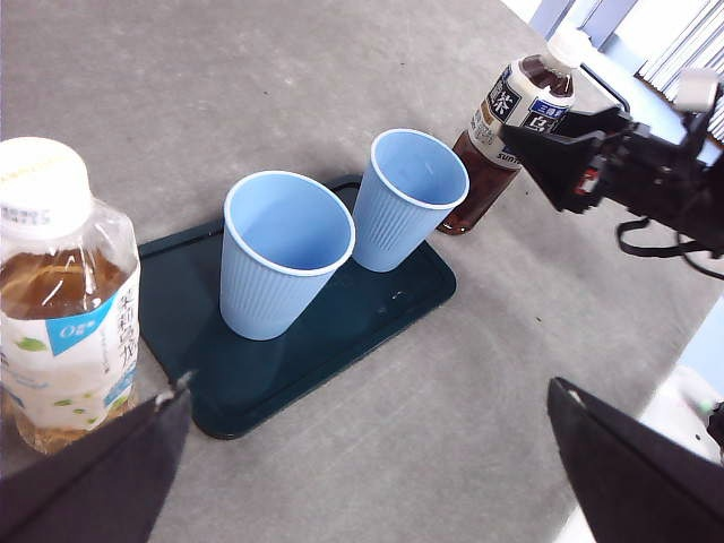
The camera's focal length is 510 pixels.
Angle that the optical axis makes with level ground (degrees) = 49
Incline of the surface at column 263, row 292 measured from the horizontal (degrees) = 84
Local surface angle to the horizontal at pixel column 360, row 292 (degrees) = 0
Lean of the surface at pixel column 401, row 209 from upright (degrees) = 10
